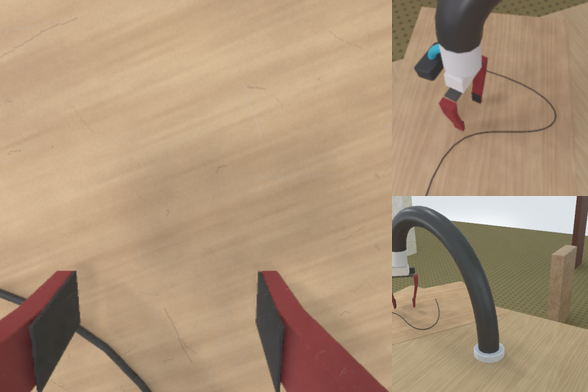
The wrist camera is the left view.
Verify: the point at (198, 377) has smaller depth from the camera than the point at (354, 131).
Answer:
nope
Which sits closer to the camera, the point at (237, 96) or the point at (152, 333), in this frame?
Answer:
the point at (237, 96)
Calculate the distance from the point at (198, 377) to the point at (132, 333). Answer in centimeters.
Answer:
3.5 cm
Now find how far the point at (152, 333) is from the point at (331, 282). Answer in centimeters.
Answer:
7.7 cm
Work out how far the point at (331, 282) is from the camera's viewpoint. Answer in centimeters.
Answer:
13.5 cm
